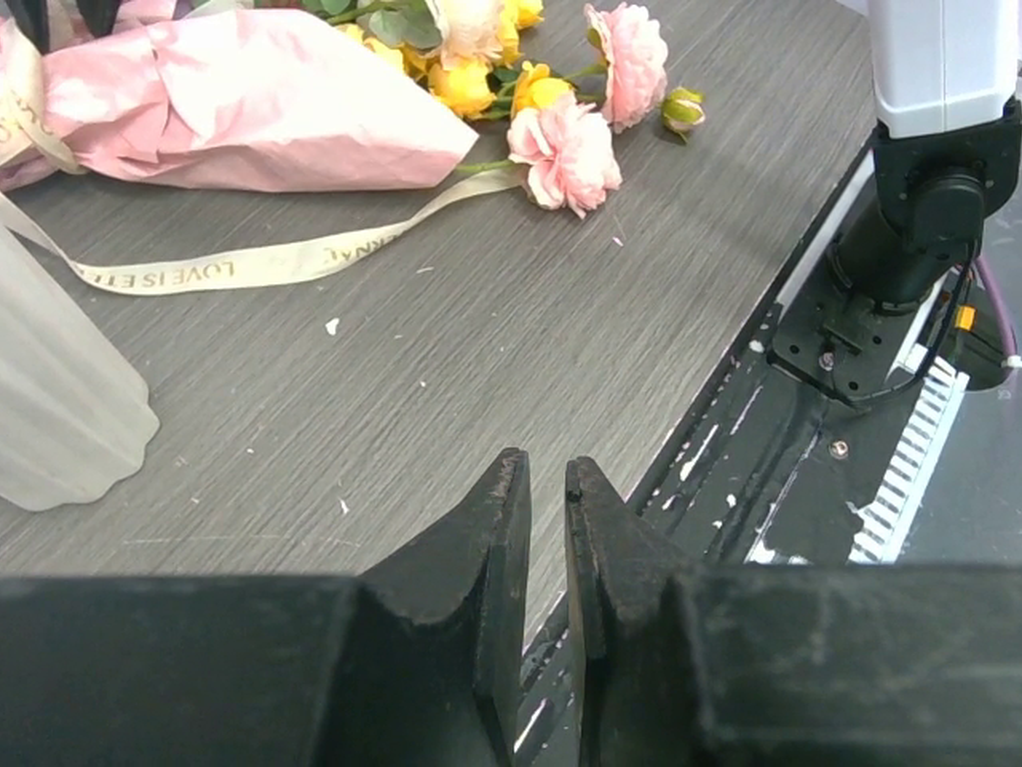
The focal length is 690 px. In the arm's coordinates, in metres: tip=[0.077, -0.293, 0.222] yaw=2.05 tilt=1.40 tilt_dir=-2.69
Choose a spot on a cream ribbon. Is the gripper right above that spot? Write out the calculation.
Cream ribbon: pixel (299, 262)
Going straight down, the gripper lands at: (486, 639)
Error right in the image ≈ -0.120 m
Error up in the image ≈ 0.205 m
Image right, in the arm's axes = (cos(yaw), sin(yaw)) = (cos(2.05), sin(2.05)) = (-0.461, 0.887)
Image up, in the arm's axes = (-sin(yaw), cos(yaw)) = (-0.887, -0.461)
Move = error right * image right + error up * image up = -0.120 * (-0.461, 0.887) + 0.205 * (-0.887, -0.461) = (-0.127, -0.201) m
Target = tip + move = (0.077, -0.293) + (-0.127, -0.201) = (-0.050, -0.494) m
Distance to move = sqrt((-0.127)^2 + (-0.201)^2) = 0.238 m
Lined up (within 0.02 m)? 0.238 >= 0.02, so no
